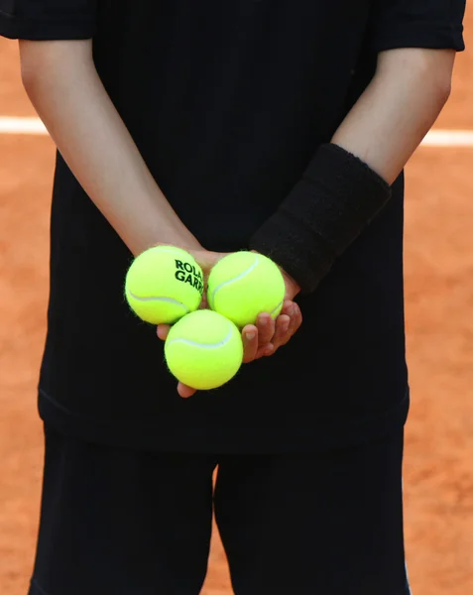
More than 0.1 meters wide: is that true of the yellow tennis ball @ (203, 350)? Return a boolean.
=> False
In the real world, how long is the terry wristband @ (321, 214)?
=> 0.11 meters
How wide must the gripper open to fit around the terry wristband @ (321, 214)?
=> 0.07 meters
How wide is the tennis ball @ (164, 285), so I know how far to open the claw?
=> 0.07 meters
